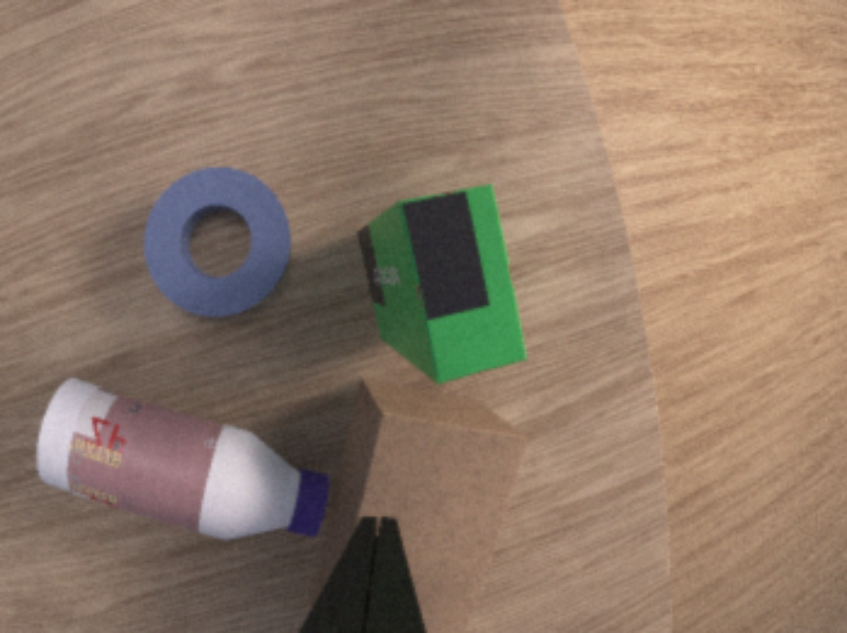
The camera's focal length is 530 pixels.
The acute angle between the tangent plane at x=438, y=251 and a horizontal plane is 0 degrees.
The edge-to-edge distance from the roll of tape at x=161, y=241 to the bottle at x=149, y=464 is 0.044 meters.
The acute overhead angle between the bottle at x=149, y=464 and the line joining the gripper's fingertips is 16 degrees.
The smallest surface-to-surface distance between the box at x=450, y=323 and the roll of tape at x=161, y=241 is 0.031 meters.
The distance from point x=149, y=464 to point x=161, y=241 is 0.095 meters.
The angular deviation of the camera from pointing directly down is 14 degrees.
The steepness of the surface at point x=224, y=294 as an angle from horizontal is 0 degrees.
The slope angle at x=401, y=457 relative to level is 0 degrees.
